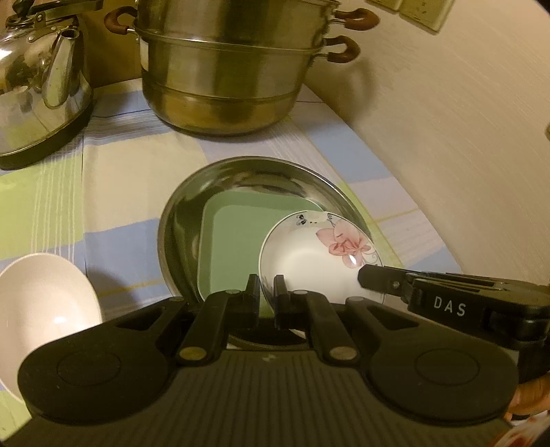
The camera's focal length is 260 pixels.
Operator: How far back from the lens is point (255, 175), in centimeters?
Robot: about 29.1 cm
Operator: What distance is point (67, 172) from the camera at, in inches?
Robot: about 10.2 in
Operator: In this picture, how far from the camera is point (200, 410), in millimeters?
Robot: about 40 mm
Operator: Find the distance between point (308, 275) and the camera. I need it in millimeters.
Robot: about 192 mm
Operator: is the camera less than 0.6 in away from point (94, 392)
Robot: nope
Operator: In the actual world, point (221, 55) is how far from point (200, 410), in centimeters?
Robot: about 30.0 cm
